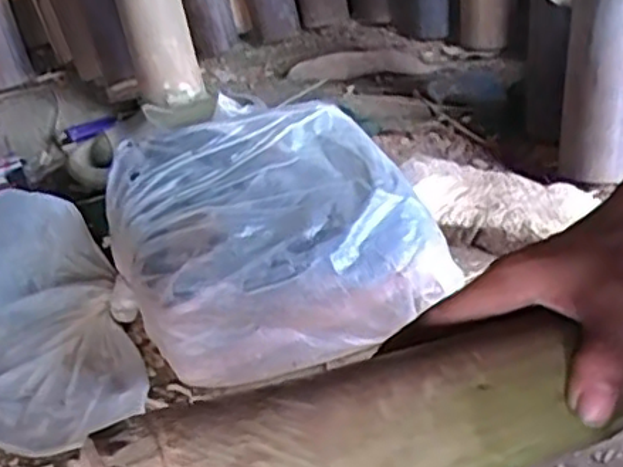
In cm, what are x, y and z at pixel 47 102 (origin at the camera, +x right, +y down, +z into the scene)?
(-37.5, -18.6, 112.1)

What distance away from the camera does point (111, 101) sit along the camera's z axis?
1.09 m

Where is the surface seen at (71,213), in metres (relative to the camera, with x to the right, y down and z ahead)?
(-0.239, -0.020, 0.787)

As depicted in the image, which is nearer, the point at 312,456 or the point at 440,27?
the point at 312,456

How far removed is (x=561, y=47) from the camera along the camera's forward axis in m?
0.94

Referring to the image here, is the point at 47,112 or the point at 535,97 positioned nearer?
the point at 535,97

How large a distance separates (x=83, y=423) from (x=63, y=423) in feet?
0.08

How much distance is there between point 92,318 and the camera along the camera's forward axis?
0.74 m

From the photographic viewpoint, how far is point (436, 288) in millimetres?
689

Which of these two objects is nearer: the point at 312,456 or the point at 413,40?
the point at 312,456

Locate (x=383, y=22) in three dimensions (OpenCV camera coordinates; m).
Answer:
(0.112, -0.328, 1.248)

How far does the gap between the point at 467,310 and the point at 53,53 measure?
94.6 centimetres

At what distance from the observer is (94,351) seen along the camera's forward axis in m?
0.72

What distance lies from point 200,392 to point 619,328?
1.412 feet

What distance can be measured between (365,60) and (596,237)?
2.549 feet

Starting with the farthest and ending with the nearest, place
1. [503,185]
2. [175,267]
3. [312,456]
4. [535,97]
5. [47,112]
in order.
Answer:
[47,112] → [535,97] → [503,185] → [175,267] → [312,456]

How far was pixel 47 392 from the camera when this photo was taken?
0.69 m

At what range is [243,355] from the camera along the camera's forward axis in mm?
685

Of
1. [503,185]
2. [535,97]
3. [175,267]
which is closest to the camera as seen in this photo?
[175,267]

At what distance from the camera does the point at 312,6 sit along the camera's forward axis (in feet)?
4.05

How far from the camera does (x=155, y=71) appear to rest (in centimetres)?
100.2

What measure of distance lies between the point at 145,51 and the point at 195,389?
0.48m

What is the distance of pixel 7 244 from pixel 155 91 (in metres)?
0.31
